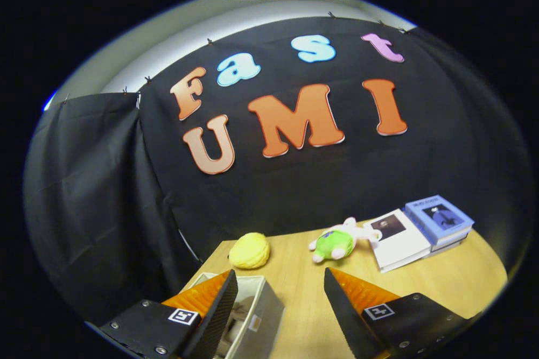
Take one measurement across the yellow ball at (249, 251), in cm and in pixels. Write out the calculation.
Physical span ≈ 15.0 cm
Endpoints: (229, 251), (270, 251)
Span in pixels = 270 − 229 = 41 px
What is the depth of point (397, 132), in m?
0.576
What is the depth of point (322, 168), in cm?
72.7
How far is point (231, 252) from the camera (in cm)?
60.5
